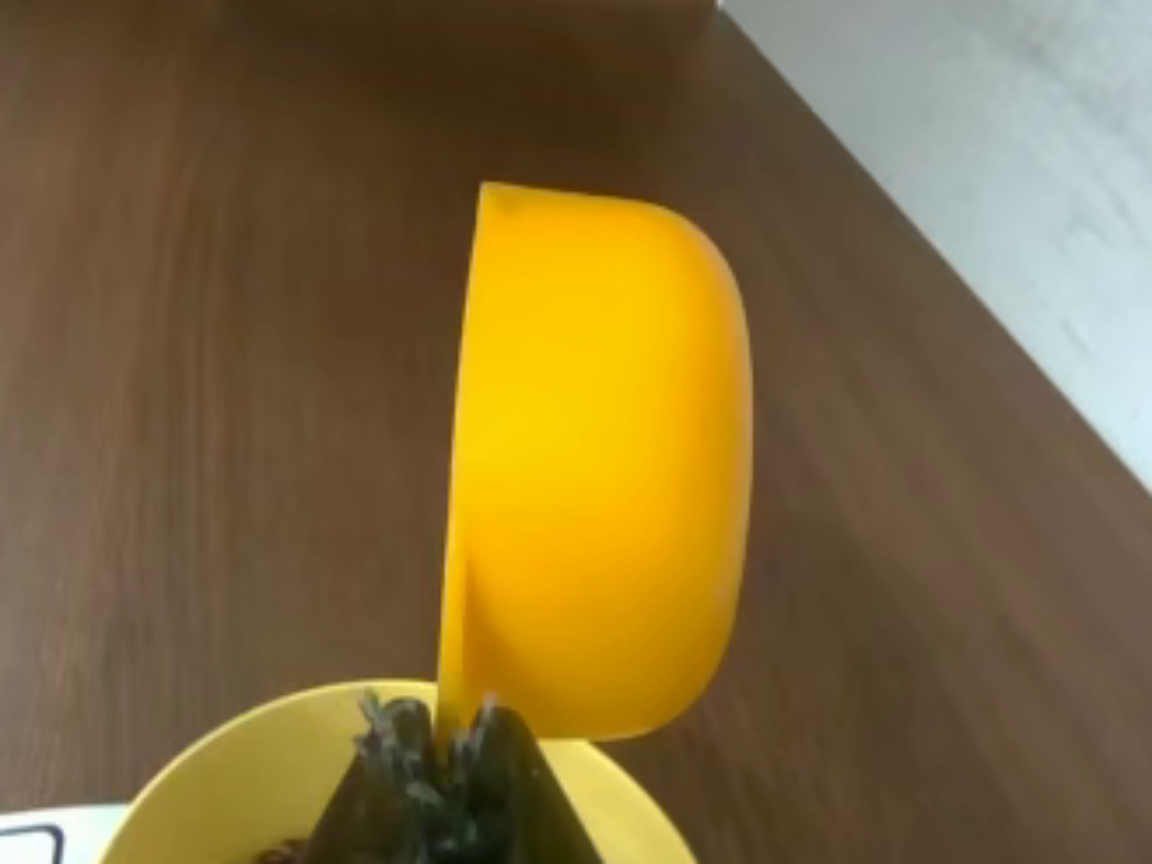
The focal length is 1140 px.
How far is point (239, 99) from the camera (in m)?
0.680
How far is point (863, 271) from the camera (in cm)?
61.5
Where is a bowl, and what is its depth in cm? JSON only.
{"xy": [232, 802], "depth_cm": 24.0}
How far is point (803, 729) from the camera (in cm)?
36.1
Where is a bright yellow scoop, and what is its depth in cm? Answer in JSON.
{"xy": [597, 512], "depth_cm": 10.7}
